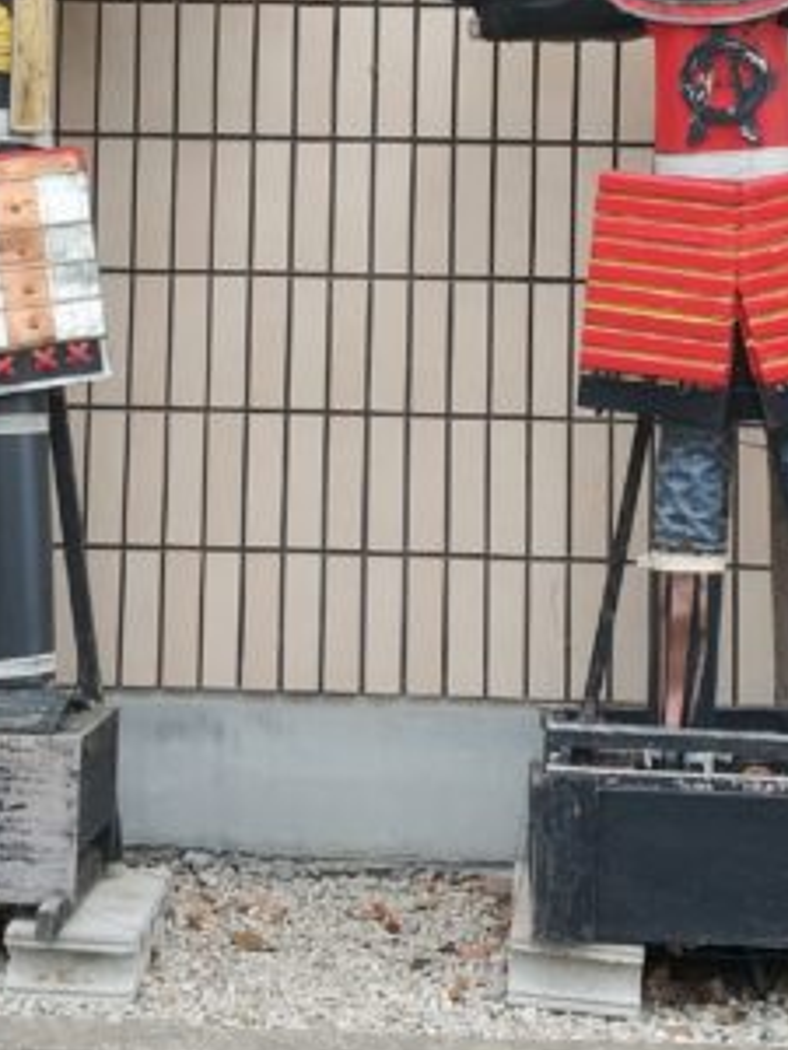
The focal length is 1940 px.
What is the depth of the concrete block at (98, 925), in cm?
288.5
